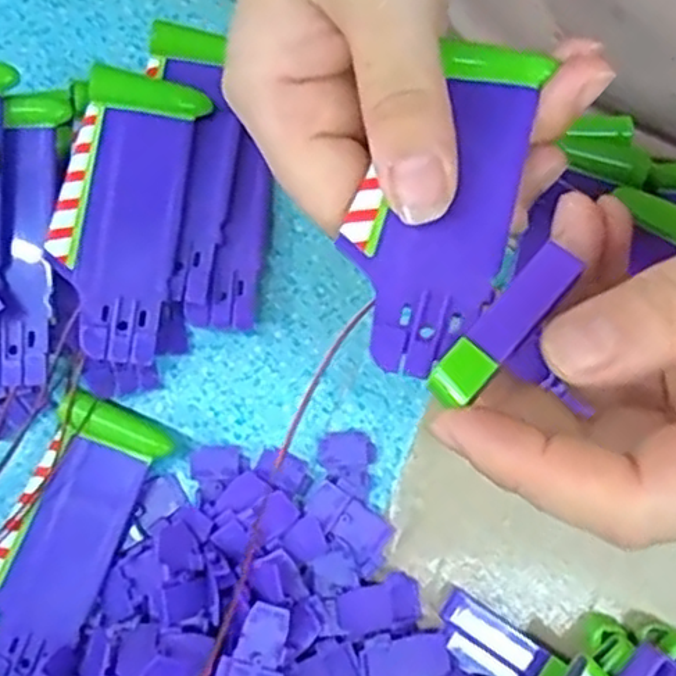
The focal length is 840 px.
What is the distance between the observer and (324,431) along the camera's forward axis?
0.27 metres

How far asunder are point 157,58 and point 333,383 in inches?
4.77

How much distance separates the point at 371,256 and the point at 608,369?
0.196 ft

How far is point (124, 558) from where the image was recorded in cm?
25.7

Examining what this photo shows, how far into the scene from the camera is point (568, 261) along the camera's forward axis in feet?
0.61

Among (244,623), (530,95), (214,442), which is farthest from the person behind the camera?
(214,442)

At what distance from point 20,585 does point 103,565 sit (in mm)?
27

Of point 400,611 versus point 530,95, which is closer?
point 530,95

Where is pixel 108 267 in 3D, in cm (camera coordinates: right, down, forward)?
(-7.1, -2.2, 25.9)

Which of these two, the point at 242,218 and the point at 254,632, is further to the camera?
the point at 242,218

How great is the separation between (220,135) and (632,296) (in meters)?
0.15

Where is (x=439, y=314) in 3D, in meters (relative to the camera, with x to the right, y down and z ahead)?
(0.023, -0.005, 0.187)

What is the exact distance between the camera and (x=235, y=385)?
27.7 centimetres

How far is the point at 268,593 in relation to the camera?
24.6cm

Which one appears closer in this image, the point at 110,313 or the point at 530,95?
the point at 530,95

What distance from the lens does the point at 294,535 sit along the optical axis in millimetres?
262

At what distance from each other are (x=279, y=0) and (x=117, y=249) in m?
0.10

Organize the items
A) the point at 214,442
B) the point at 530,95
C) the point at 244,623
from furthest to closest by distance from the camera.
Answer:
the point at 214,442 → the point at 244,623 → the point at 530,95

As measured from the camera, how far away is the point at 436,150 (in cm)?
19.1

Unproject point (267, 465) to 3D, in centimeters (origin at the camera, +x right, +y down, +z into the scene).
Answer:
(-2.2, 4.0, 26.8)

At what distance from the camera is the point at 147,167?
26.4 centimetres

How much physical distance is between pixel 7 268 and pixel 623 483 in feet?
0.62

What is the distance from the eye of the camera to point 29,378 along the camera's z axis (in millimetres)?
258
